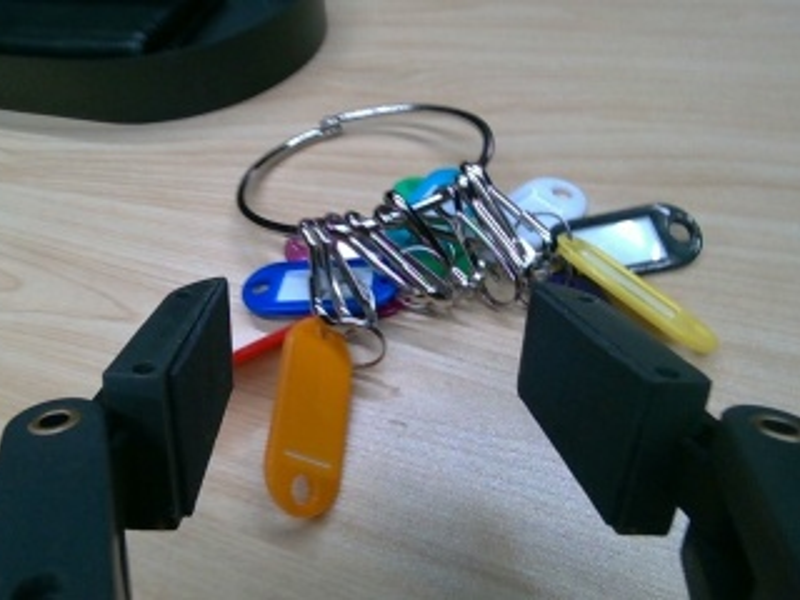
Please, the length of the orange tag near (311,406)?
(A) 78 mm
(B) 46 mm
(B)
